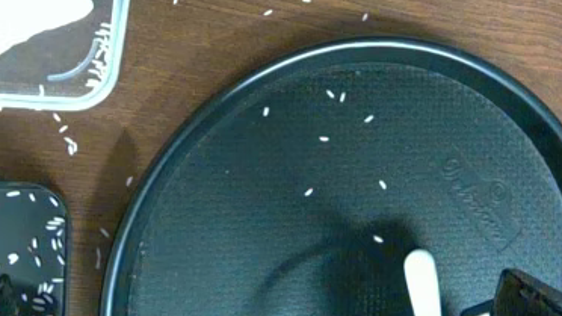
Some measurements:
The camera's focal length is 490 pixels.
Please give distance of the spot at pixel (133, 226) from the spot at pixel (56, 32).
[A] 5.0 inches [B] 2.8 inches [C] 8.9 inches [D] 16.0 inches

[A]

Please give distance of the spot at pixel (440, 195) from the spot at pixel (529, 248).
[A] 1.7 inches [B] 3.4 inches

[B]

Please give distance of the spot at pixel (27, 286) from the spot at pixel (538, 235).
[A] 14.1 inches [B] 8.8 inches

[A]

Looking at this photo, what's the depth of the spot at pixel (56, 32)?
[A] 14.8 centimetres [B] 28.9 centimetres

[B]

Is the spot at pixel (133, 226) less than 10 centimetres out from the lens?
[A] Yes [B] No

[B]

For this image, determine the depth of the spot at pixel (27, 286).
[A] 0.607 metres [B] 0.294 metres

[B]

